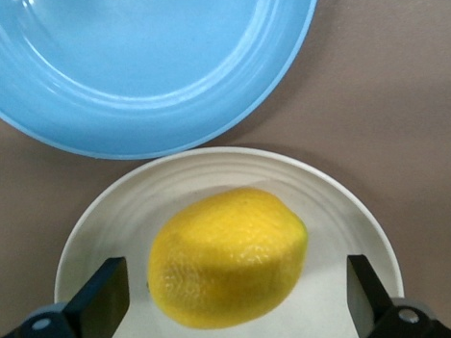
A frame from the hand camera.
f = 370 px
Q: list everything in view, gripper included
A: lemon, white plate, blue plate, gripper fingers, brownish surface
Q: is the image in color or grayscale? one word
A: Color
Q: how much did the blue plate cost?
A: Can't tell the plate's price from a photo.
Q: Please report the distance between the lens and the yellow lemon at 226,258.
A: Around 0.167 metres.
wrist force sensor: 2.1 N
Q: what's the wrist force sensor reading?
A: 2.1 N
